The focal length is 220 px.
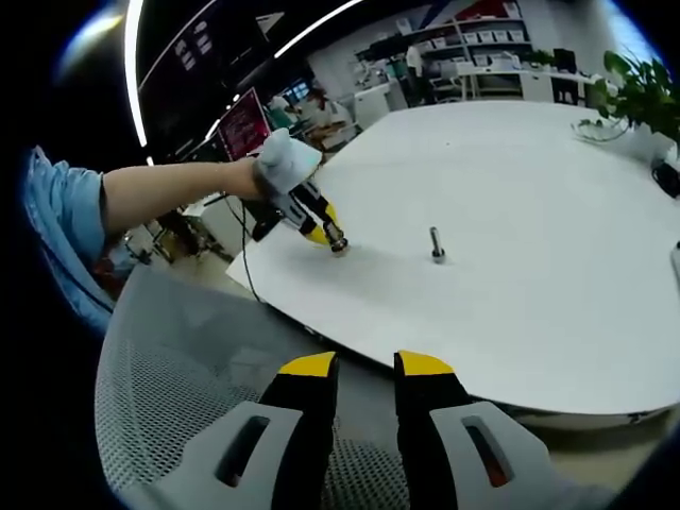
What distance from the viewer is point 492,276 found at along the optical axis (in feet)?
0.86

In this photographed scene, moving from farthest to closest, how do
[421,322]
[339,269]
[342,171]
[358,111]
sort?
1. [358,111]
2. [342,171]
3. [339,269]
4. [421,322]

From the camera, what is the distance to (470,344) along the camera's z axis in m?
0.22

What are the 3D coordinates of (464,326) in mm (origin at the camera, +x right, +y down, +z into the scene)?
(129, 87, 236)

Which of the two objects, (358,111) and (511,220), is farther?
(358,111)

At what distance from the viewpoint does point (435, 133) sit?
0.66 m

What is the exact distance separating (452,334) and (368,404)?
0.13m

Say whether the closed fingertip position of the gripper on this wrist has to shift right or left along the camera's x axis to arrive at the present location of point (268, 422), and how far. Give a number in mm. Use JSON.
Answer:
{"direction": "left", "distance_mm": 40}

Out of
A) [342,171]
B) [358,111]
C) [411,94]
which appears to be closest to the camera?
[342,171]

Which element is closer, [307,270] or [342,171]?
[307,270]

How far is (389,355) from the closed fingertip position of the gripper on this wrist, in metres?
0.15

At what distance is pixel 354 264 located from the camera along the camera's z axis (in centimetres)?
39.0

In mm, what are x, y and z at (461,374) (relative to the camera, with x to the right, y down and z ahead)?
(115, 132, 200)

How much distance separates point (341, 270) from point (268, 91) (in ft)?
17.65

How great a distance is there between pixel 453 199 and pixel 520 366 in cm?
32.0

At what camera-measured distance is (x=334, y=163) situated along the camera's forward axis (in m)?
0.81

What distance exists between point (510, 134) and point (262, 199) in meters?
0.68

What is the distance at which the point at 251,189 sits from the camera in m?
0.29

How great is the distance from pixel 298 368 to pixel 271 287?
0.39 metres

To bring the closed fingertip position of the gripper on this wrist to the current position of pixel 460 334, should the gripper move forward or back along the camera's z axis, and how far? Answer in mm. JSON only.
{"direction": "forward", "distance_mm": 105}

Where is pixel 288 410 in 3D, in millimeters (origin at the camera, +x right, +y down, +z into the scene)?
(-23, 53, 60)

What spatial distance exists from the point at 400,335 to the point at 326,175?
63.2cm

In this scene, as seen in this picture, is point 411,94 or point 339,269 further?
point 411,94

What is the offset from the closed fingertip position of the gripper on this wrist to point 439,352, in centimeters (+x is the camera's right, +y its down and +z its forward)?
(8.4, 5.8, 10.2)

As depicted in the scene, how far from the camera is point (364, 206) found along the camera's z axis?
1.652 feet

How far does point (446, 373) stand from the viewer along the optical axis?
82 mm

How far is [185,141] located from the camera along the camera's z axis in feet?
12.09
